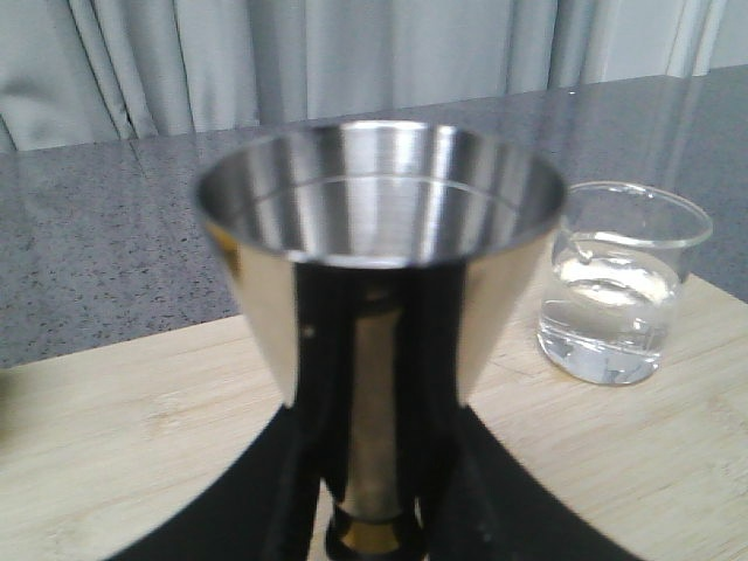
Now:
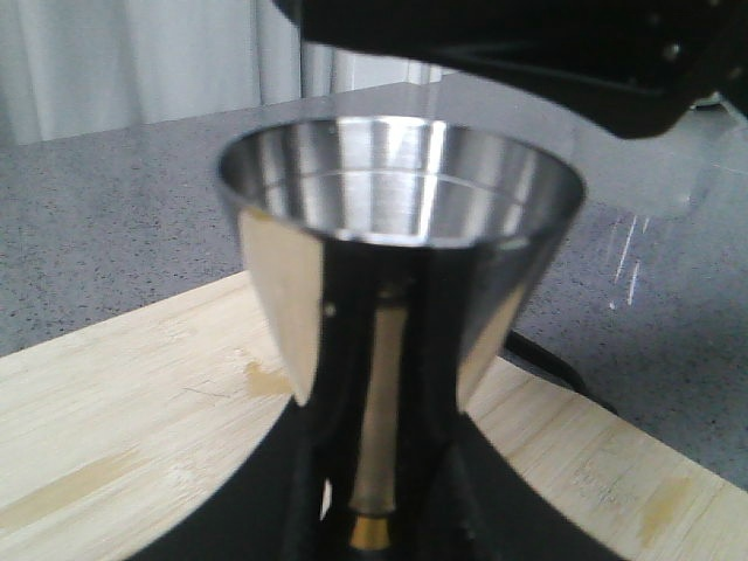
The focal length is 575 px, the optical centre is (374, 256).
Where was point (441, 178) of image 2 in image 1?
moved
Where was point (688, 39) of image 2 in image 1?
out of view
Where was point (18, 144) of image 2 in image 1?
[287, 126]
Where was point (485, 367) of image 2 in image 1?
moved
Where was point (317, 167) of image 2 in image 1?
moved
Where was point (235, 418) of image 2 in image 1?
[541, 407]
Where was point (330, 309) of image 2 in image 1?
moved
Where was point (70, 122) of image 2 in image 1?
[332, 107]
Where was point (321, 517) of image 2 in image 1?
on the gripper
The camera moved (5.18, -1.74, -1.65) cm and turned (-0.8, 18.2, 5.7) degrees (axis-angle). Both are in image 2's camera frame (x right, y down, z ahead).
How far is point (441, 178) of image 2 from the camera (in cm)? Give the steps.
Same point in image 1: it moved, so can't triangulate
Depth ≈ 10.9 cm
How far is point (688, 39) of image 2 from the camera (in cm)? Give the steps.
Same point in image 1: out of view, so can't triangulate
Depth ≈ 9.8 cm
